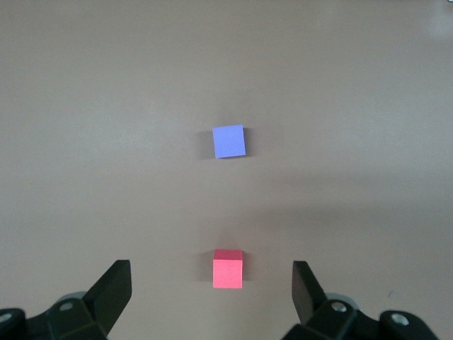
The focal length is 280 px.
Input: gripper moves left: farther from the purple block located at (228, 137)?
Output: Yep.
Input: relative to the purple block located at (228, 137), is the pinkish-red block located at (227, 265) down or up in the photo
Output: down
